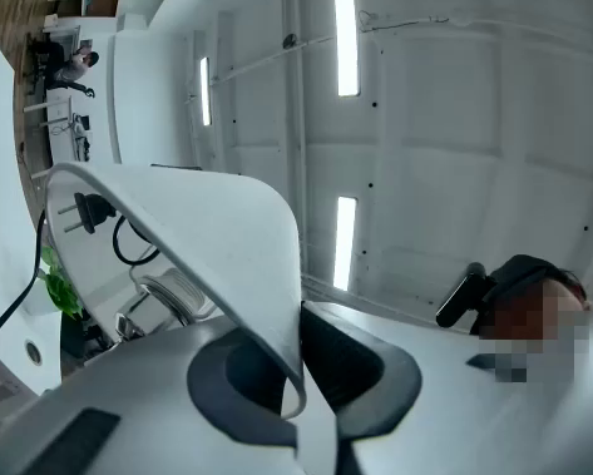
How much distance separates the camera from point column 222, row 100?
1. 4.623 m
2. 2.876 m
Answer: 2
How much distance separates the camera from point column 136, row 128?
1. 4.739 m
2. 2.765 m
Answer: 2
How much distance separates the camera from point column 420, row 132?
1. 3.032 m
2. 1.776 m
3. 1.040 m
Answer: 2
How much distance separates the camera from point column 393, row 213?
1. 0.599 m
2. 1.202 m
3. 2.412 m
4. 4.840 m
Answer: 3
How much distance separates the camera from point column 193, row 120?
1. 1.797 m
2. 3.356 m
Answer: 2
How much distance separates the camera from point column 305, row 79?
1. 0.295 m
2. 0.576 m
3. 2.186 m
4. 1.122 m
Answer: 3
